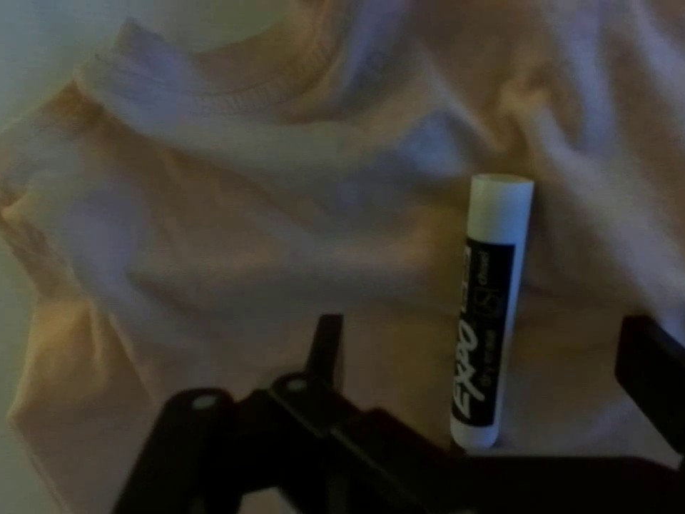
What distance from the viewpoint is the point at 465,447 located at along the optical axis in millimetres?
188

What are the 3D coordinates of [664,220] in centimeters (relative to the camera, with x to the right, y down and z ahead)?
(9.7, -1.1, 15.0)

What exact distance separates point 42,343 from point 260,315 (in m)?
0.101

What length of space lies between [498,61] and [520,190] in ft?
0.130

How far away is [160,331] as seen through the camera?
0.214m

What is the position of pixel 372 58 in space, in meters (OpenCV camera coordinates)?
(0.010, -0.063, 0.167)

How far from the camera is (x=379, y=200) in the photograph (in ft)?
0.583

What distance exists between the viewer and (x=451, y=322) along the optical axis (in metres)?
0.184

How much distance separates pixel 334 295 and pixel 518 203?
0.248 feet

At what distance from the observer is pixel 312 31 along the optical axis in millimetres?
170

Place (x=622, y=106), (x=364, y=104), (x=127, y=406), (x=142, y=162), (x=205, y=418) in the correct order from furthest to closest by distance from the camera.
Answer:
1. (x=127, y=406)
2. (x=142, y=162)
3. (x=364, y=104)
4. (x=622, y=106)
5. (x=205, y=418)

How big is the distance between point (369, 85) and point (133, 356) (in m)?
0.142

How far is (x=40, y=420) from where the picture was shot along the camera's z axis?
0.774 feet

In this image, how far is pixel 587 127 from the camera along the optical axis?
0.151 metres

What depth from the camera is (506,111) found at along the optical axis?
0.157 meters

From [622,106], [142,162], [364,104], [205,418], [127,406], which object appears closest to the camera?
[205,418]

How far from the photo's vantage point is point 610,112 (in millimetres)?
148

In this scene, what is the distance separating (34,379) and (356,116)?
0.582 ft

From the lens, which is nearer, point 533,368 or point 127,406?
point 533,368

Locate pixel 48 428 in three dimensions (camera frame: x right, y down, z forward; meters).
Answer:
(-0.126, 0.074, 0.237)

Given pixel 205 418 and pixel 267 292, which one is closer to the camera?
pixel 205 418

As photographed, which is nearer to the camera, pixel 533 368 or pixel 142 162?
pixel 533 368

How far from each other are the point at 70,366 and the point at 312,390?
157 mm
